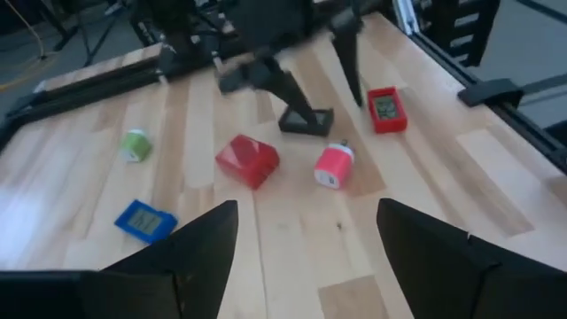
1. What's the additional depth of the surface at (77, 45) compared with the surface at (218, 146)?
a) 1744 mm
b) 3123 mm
b
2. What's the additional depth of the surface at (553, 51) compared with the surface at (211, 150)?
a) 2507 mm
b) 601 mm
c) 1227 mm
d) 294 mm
c
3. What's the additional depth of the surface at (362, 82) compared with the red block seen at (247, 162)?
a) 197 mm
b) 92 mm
b
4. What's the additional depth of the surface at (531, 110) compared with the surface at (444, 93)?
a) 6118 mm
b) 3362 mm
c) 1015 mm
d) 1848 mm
c
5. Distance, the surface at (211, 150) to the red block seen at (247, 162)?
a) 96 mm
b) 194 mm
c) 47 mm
a
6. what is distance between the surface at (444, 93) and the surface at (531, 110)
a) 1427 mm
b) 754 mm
a
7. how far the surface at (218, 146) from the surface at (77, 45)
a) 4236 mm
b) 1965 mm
a
